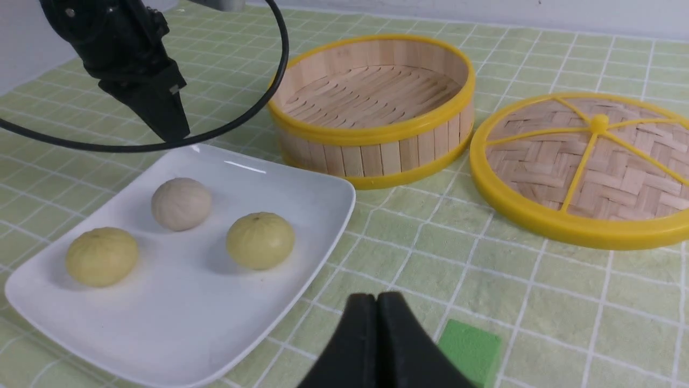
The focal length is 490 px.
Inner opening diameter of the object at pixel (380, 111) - 0.203 meters
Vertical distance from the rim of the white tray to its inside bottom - 0.019 meters
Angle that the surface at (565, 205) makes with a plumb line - 76 degrees
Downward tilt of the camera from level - 39 degrees
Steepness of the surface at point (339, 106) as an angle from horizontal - 4 degrees
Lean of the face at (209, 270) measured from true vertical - 89 degrees
